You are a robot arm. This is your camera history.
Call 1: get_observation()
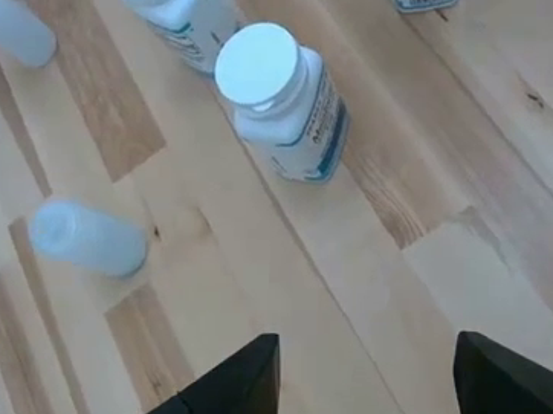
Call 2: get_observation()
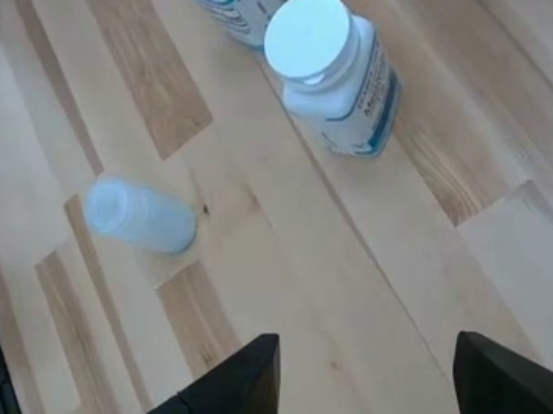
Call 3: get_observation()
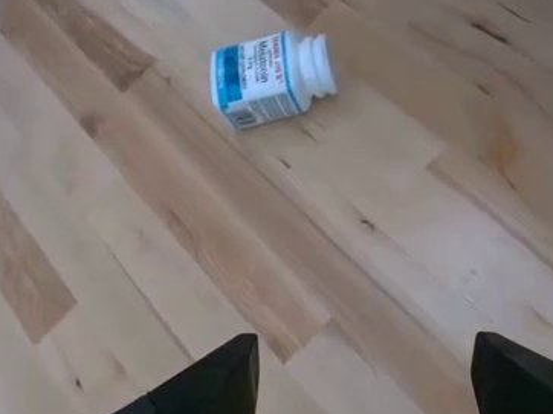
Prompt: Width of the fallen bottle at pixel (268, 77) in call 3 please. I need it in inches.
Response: Approximately 2.1 inches.

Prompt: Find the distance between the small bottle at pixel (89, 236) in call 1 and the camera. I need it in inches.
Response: Depth: 10.6 inches.

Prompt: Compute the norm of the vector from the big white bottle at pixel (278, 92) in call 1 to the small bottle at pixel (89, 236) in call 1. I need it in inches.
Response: Close to 5.4 inches.

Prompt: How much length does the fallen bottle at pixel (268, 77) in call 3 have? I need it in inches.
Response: I'd guess 3.3 inches.

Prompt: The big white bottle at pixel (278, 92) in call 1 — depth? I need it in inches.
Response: The depth is 8.3 inches.

